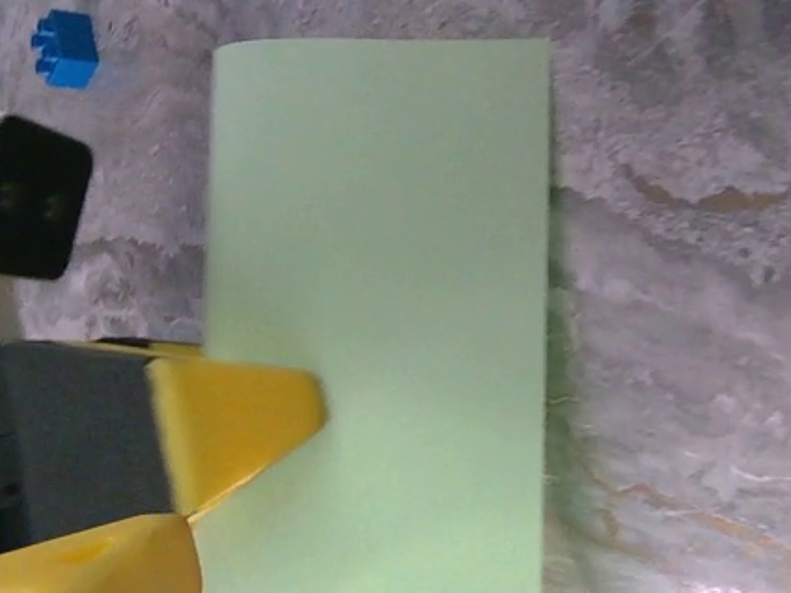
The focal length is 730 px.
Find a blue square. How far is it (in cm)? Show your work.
Location: (66, 45)
Endpoints: (64, 10), (64, 88)
Size in pixels = 88 - 10 = 78 px
Actual size ≈ 4.3 cm
Depth = focal length * actual size / size in pixels = 730 * 4.3 / 78 = 40.2 cm
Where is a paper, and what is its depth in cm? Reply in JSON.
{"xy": [381, 381], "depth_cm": 17.7}
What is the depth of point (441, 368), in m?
0.178
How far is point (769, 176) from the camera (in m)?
0.150
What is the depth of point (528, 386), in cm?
18.1
